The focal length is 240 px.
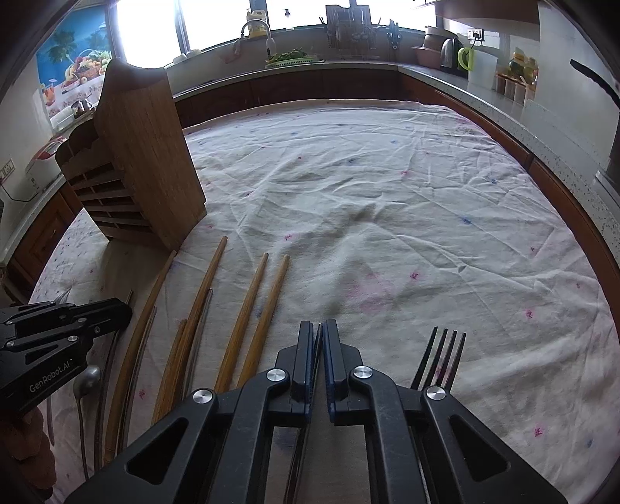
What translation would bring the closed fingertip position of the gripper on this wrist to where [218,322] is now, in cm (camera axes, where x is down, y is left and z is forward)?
(-0.2, 6.0, 0.6)

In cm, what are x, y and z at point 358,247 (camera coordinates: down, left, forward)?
(-1.3, -2.9, 16.1)

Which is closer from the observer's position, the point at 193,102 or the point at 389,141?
the point at 389,141

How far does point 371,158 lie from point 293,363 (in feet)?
0.739

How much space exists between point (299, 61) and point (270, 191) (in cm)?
116.4

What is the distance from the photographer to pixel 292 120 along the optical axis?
13.43 inches

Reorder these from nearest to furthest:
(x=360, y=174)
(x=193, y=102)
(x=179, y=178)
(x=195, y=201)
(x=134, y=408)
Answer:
(x=134, y=408)
(x=179, y=178)
(x=195, y=201)
(x=360, y=174)
(x=193, y=102)

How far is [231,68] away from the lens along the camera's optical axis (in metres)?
1.141

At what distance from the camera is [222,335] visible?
0.130 metres

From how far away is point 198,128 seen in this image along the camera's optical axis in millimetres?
395

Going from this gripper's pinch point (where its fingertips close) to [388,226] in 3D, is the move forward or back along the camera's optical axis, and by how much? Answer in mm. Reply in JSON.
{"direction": "forward", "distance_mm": 42}

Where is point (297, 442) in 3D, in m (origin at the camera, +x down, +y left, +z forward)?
(0.084, 0.009, 0.092)

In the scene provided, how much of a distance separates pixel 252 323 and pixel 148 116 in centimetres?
16.0

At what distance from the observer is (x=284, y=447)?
0.090m

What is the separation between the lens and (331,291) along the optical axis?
142mm

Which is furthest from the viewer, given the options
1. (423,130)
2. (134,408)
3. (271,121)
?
(271,121)

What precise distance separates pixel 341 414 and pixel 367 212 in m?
0.150

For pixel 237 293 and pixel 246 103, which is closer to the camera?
pixel 237 293

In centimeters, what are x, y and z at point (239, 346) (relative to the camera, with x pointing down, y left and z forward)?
(4.5, 4.3, 12.5)

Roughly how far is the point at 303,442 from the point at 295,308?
7.5 cm

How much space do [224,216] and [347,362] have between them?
0.536ft

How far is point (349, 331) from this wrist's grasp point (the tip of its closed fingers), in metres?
0.018

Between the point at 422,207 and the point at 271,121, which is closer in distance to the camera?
the point at 422,207

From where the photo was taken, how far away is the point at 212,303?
14.4cm

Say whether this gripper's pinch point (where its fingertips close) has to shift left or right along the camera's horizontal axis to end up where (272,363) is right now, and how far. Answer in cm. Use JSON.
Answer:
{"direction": "left", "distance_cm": 2.3}

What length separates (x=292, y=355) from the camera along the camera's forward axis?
9.5cm

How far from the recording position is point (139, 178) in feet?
0.408
